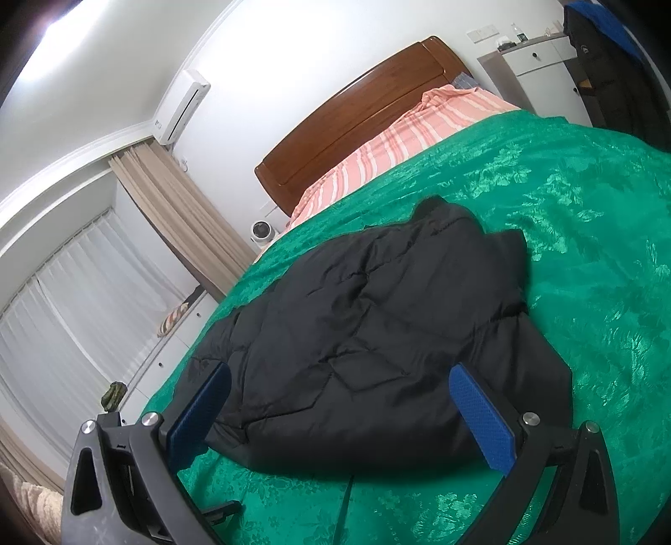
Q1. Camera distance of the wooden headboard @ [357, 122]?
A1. 4.8 feet.

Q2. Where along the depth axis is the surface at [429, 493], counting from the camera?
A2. 0.4 feet.

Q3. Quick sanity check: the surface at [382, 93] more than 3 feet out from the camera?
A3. Yep.

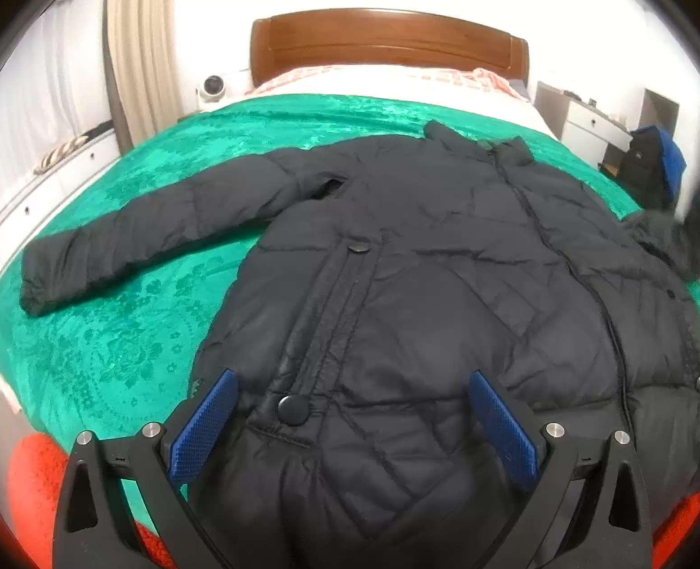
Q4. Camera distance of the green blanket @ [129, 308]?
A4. 0.6 feet.

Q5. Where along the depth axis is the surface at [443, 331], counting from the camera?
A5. 0.5 feet.

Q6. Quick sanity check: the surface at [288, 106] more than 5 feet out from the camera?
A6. Nope.

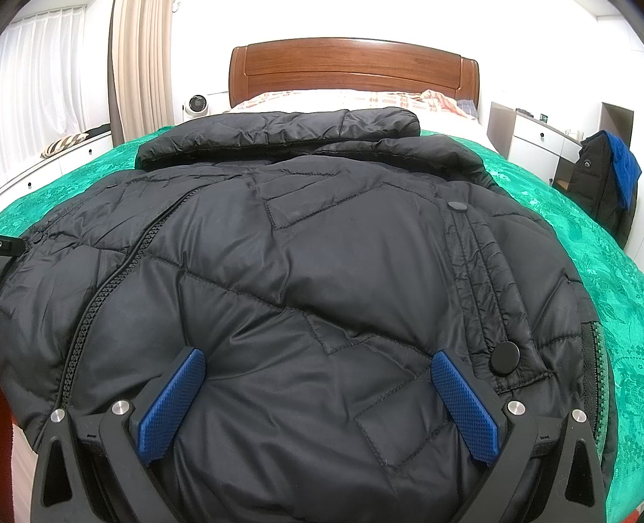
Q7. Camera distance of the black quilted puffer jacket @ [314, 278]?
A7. 0.3 feet.

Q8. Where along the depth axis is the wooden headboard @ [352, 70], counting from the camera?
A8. 5.0 feet.

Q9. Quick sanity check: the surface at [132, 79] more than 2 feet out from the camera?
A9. Yep.

